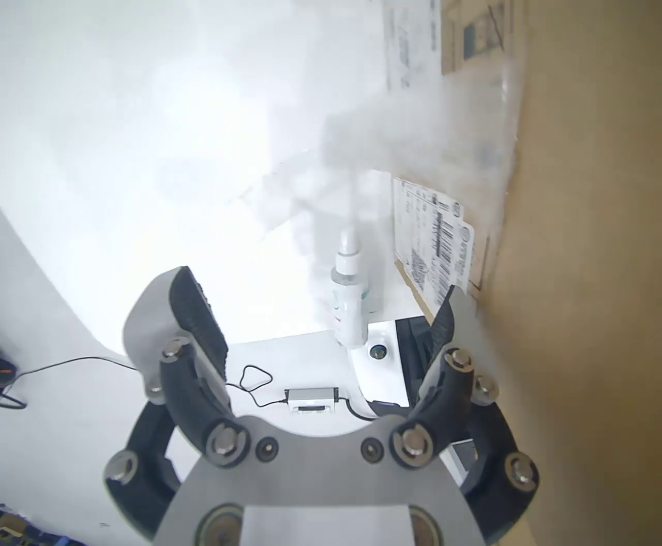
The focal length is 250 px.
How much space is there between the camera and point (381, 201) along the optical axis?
23.8 cm

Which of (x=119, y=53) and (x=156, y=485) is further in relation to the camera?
(x=119, y=53)

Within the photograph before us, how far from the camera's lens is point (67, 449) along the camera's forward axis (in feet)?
5.08

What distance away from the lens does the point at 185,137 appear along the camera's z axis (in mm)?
206

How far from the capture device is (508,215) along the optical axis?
8.5 cm

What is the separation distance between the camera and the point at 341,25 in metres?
0.17

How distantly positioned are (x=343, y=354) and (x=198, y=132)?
44.35 inches

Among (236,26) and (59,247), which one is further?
(59,247)

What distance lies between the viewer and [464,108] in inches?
3.77

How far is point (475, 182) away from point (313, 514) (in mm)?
120

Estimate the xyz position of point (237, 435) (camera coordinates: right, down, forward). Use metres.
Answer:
(-0.021, 0.040, 0.060)

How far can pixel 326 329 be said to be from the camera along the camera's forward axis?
319 mm

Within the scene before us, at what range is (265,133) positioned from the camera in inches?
8.15

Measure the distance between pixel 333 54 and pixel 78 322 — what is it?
149.9cm

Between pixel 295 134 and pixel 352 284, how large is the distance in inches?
5.66

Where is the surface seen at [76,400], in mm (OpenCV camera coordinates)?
(-1433, 740, 1330)

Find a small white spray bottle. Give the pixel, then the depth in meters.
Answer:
[348,306], 0.254 meters
